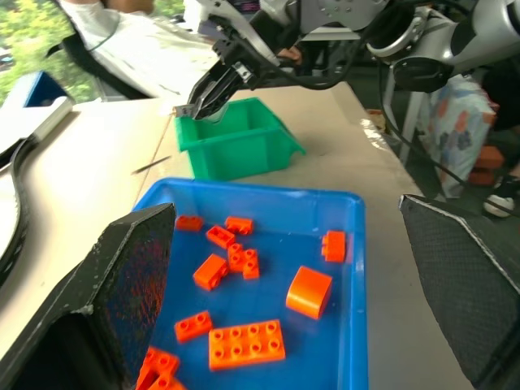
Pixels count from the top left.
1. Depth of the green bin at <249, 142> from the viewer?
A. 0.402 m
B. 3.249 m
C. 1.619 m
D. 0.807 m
A.
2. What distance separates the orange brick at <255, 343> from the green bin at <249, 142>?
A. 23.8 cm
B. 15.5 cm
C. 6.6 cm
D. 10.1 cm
A.
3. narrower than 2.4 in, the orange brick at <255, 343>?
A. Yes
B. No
A.
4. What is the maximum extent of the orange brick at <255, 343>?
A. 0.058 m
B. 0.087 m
A.
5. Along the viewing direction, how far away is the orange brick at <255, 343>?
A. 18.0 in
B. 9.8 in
B.
